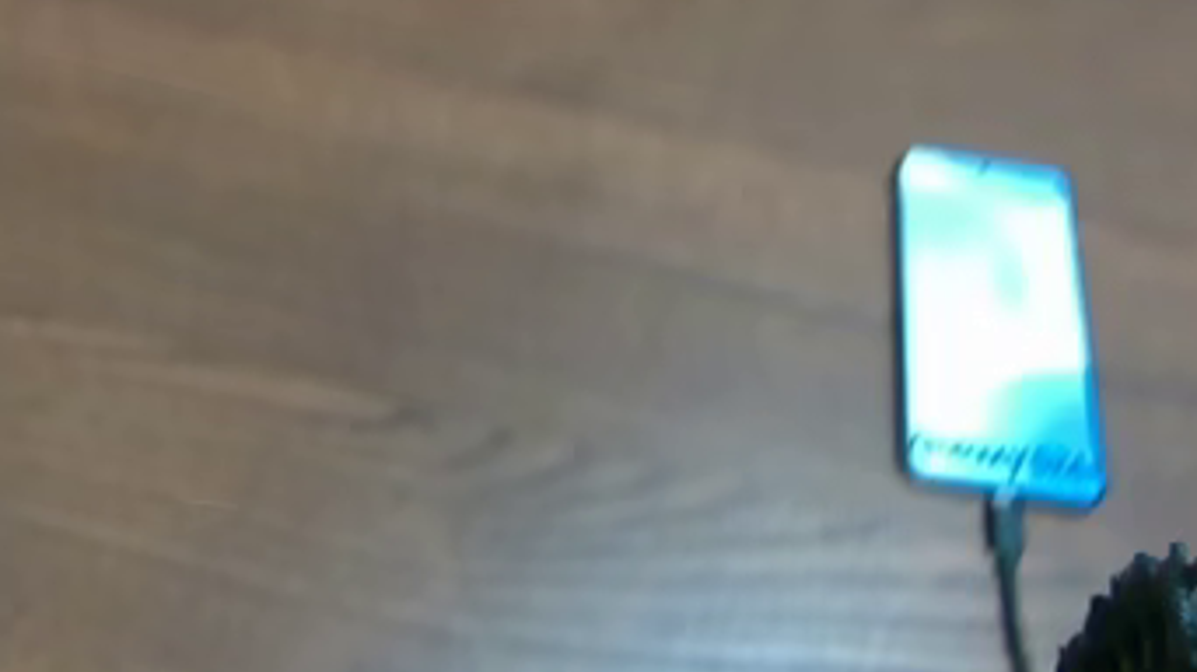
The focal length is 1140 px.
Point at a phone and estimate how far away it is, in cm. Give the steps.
Pixel: (995, 334)
Endpoints: (902, 330), (1087, 324)
Size in the image = √((1087 - 902)² + (330 - 324)²) = 185 px
Real size ≈ 7.8 cm
Distance from the camera = focal length · real size / size in the image = 1140 · 7.8 / 185 = 48.1 cm
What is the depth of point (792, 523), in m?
0.42
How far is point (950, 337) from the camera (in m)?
0.46
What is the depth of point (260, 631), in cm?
39.4
